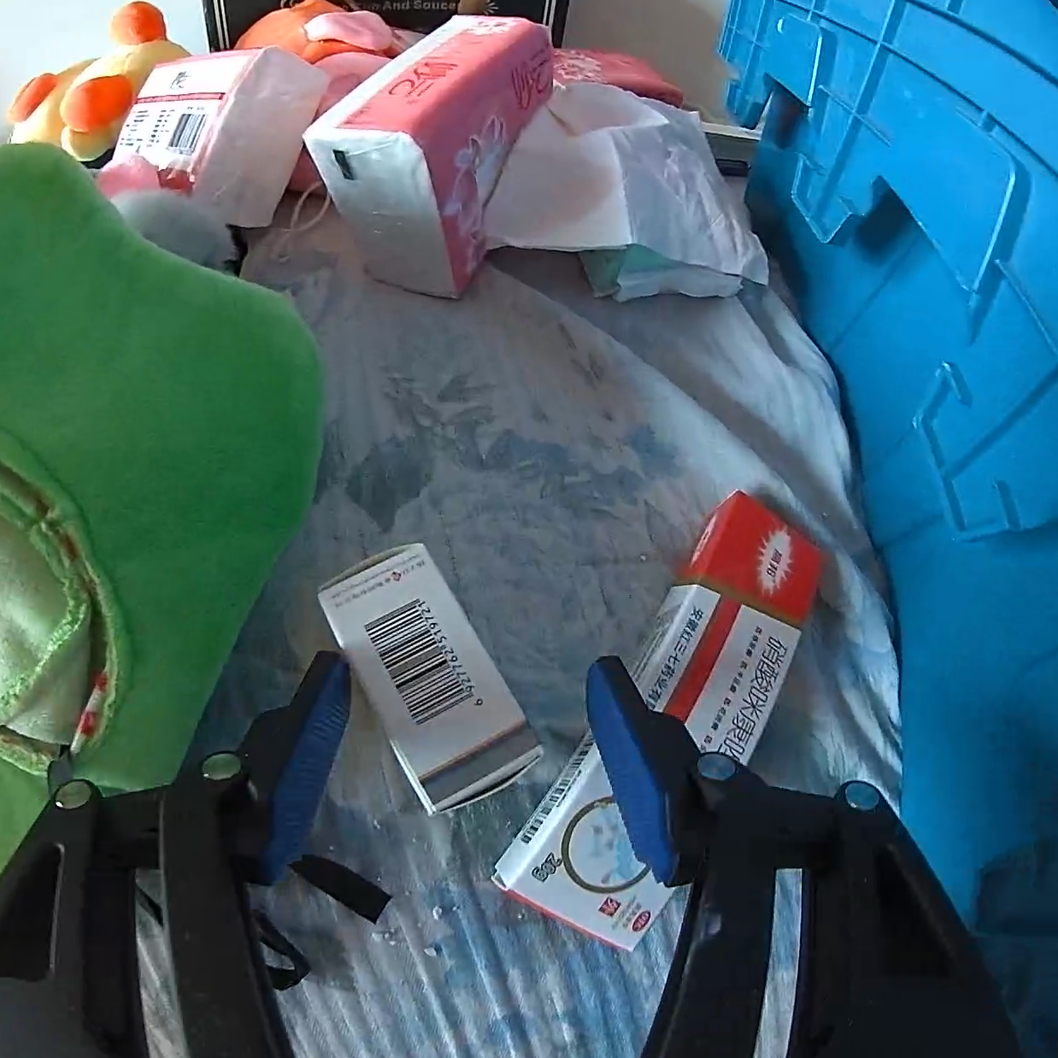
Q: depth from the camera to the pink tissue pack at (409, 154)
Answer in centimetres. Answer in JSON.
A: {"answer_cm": 13.2}
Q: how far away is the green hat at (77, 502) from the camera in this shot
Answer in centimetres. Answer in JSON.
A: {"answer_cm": 9.2}
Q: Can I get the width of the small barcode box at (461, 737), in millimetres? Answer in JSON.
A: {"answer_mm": 28}
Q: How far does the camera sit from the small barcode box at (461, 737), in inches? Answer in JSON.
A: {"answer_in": 4.4}
